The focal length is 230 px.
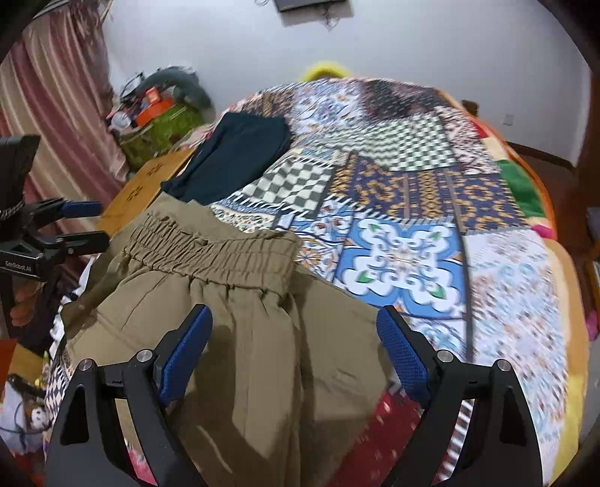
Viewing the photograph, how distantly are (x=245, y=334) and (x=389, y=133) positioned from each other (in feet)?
1.572

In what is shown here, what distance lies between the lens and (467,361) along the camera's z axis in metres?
0.130

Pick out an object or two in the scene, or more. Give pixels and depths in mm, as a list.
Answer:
- colourful patchwork quilt (405, 255): 234 mm

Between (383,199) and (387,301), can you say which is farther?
(383,199)

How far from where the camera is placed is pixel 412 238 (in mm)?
248

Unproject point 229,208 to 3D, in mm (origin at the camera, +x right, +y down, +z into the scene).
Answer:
(-82, -52, 289)

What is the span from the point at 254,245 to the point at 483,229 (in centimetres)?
25.0

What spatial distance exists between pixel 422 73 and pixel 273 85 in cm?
96.7

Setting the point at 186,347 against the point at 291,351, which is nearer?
the point at 186,347

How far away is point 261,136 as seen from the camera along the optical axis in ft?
1.605

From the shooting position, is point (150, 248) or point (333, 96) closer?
point (150, 248)

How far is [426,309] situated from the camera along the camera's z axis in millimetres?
182

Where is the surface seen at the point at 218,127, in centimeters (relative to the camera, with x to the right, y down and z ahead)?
(-19.1, -30.7, 51.1)

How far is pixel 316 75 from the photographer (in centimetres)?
113.2

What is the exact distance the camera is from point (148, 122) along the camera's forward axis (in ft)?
3.786

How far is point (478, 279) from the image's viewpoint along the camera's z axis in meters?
0.168

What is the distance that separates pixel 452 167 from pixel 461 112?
230 millimetres

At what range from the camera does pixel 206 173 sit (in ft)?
1.477
